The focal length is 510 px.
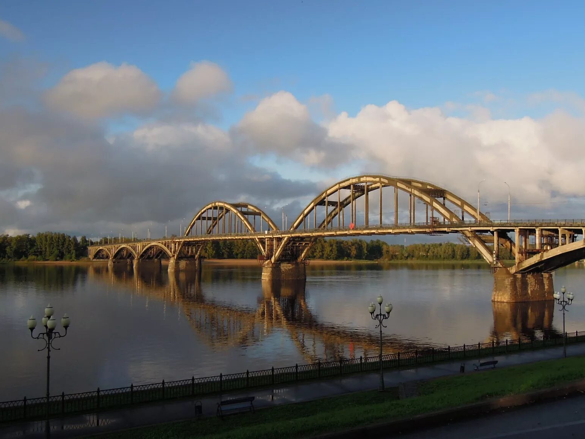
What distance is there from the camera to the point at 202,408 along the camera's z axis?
16255 millimetres

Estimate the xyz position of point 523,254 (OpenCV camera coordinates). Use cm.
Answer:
(2524, 385, 5492)

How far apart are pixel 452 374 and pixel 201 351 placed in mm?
17109

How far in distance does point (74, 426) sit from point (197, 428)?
4041 millimetres

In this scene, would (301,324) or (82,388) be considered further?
(301,324)

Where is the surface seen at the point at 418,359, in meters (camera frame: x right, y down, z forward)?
(6.01, 6.63, 24.01)

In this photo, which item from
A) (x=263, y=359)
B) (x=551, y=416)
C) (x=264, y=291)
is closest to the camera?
(x=551, y=416)

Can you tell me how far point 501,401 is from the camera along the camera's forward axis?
14517mm

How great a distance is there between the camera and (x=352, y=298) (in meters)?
66.5

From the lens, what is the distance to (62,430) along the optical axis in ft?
49.6

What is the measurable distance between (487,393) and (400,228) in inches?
2199

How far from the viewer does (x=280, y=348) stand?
109ft

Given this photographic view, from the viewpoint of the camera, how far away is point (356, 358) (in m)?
26.8

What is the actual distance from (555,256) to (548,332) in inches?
593

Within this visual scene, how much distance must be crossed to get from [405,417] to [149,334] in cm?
2950

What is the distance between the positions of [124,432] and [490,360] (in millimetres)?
16252

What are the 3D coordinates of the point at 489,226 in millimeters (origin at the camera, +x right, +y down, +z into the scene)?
(22362, 847, 57110)

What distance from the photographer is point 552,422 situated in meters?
13.3

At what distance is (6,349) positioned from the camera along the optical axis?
109ft

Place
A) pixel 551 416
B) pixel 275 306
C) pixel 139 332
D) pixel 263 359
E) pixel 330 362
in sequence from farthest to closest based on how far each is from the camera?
pixel 275 306
pixel 139 332
pixel 263 359
pixel 330 362
pixel 551 416

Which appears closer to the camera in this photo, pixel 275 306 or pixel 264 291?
pixel 275 306

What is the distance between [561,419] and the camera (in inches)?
530

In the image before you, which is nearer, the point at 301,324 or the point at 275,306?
the point at 301,324
